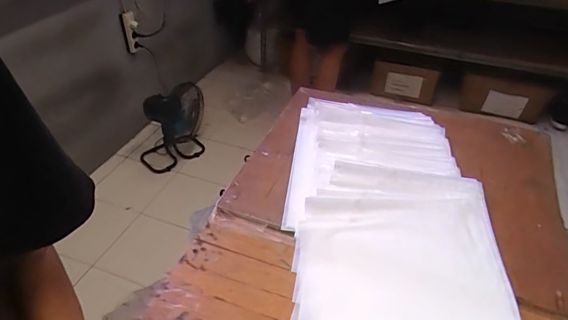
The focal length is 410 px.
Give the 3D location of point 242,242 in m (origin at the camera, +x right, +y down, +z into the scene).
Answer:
(-0.067, 0.133, 0.663)

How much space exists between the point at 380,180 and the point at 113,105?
4.729 ft

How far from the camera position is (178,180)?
1810 mm

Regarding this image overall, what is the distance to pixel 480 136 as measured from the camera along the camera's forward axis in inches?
35.11

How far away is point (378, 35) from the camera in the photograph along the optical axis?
5.925 ft

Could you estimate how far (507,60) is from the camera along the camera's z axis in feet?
6.300

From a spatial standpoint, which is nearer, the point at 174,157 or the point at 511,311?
the point at 511,311

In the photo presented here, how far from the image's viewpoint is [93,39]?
1696mm

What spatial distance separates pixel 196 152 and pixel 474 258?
1.477 m

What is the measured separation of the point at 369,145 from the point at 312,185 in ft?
0.552

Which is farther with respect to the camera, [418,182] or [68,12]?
[68,12]

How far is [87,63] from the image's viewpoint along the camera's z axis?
1.724 meters

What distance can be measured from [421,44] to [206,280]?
165.7 cm

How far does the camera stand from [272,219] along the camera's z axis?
27.19 inches

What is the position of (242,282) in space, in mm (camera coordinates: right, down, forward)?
(-63, 183, 611)

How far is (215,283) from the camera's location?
23.95 inches

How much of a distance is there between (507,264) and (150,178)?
151.5 cm

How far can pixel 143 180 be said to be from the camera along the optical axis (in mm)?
1817

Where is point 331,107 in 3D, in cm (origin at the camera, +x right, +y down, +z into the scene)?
(10.2, -11.5, 88.7)

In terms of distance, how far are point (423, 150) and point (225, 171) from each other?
1159 millimetres

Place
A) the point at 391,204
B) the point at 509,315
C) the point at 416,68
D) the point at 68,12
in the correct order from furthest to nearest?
the point at 416,68 → the point at 68,12 → the point at 391,204 → the point at 509,315

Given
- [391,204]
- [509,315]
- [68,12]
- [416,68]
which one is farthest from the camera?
[416,68]

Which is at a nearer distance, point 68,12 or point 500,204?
point 500,204
